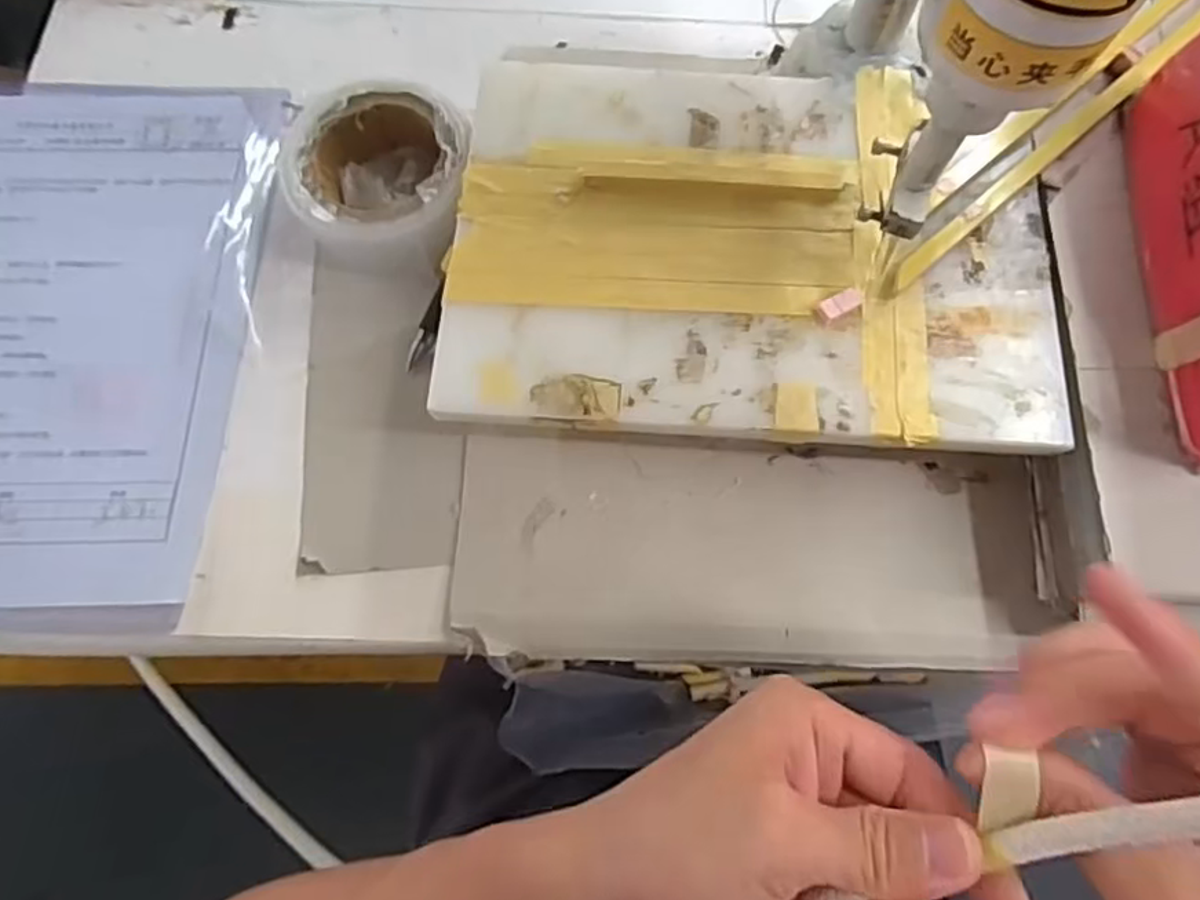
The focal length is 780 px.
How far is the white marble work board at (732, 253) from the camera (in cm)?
39.2
